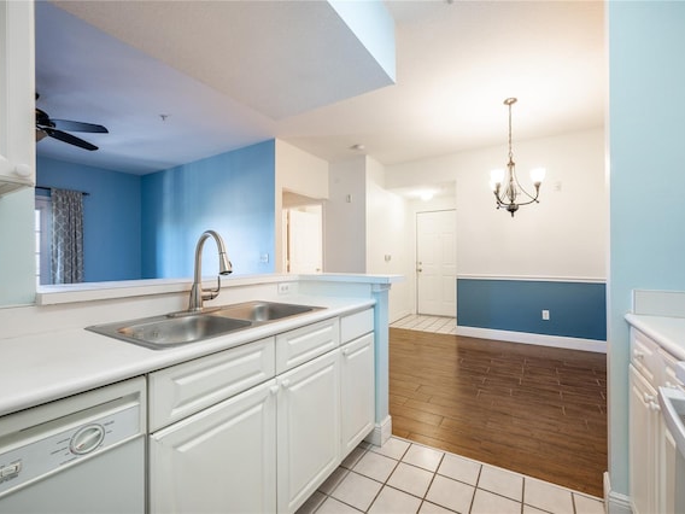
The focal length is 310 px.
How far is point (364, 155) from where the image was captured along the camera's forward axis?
4.56 metres

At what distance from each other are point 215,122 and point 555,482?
4.16 metres

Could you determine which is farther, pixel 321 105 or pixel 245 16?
pixel 321 105

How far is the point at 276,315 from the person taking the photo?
180 centimetres

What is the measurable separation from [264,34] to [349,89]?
25.2 inches

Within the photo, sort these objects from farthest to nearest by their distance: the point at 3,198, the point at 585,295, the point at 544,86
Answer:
the point at 585,295
the point at 544,86
the point at 3,198

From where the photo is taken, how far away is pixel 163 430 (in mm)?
866

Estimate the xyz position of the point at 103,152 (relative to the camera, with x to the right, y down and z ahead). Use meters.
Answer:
(-3.37, -1.48, 4.53)

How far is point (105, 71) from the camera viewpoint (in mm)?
2593

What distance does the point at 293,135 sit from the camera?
3.89m

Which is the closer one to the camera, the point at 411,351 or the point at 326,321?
the point at 326,321

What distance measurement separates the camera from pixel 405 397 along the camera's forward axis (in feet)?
8.35

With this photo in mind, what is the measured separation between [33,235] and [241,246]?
319 centimetres

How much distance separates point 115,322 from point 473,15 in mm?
2570

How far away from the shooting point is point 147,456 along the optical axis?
837mm

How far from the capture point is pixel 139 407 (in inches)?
32.2

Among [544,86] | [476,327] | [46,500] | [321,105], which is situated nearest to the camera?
[46,500]

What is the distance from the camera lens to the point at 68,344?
1.01 meters

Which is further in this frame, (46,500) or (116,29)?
(116,29)

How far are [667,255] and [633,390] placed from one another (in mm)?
597

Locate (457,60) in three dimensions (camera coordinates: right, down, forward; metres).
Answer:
(0.90, -1.52, 2.35)

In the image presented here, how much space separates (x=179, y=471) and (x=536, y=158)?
4.64 m

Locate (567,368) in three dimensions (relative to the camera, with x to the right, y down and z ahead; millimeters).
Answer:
(2313, 1142, 3051)
